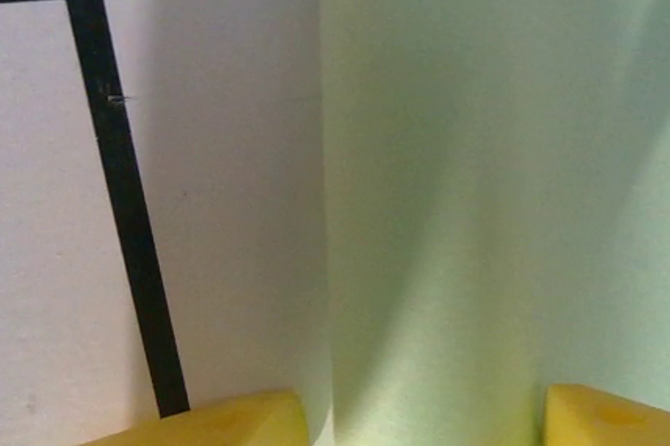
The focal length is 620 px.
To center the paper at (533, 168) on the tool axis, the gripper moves 2 centimeters to the right and 3 centimeters up.
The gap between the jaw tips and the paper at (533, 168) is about 4 centimeters.
